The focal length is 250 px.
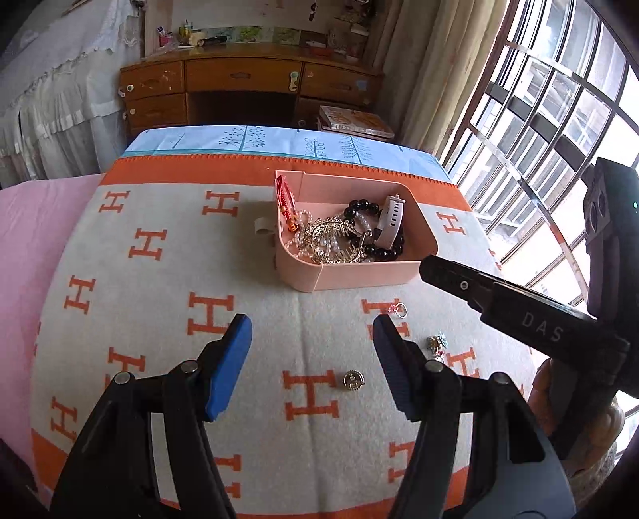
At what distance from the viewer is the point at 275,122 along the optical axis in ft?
3.445

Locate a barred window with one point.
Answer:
[559,119]

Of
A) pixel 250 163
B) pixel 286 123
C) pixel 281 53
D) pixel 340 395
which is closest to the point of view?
pixel 340 395

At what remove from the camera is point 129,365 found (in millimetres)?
160

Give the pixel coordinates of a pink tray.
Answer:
(360, 275)

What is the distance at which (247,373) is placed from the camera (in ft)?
0.606

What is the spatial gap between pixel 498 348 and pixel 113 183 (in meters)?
0.604

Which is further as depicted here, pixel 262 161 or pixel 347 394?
pixel 262 161

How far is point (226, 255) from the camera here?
25.1 centimetres

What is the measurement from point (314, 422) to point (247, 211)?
0.242m

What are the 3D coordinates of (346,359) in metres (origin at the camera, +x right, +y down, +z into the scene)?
(0.030, 0.098, 0.208)

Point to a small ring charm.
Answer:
[399, 309]

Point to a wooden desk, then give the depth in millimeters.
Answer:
(248, 88), 841 millimeters

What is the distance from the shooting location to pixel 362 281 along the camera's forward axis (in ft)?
0.799

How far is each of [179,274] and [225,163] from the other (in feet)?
0.646

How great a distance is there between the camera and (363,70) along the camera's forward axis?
816 mm

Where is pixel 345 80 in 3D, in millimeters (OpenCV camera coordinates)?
(132, -712, 848)

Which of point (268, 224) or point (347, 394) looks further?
point (268, 224)

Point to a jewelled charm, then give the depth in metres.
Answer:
[437, 343], 0.222 metres

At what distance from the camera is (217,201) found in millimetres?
295

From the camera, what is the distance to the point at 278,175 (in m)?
0.274

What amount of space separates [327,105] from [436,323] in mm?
1003

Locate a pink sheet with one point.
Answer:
(24, 259)
